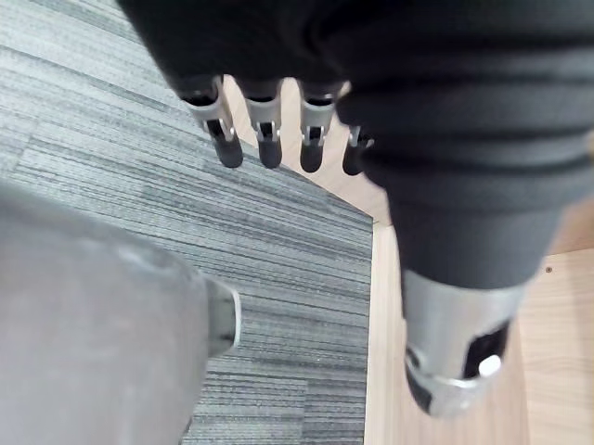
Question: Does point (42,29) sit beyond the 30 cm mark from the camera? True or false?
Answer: true

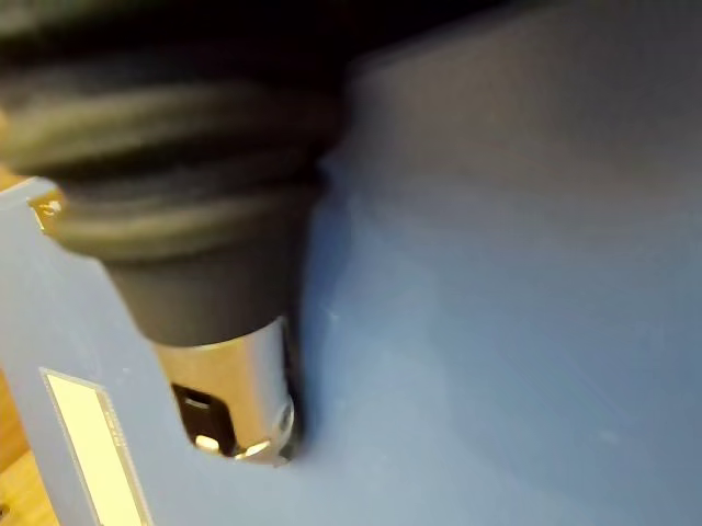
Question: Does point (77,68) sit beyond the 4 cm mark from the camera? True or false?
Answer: true

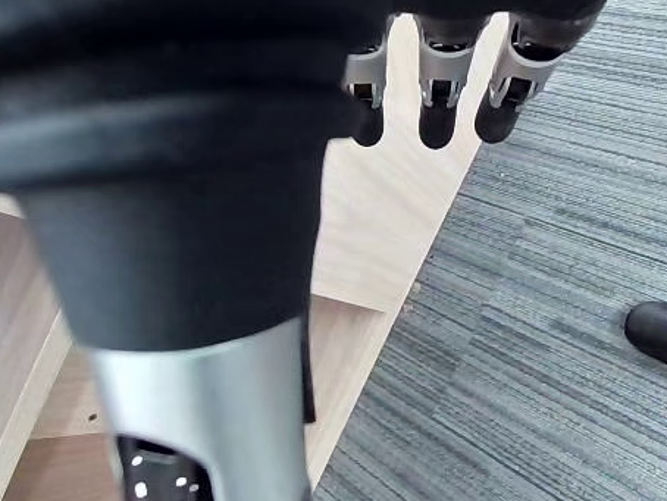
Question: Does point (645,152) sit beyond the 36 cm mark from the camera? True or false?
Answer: true

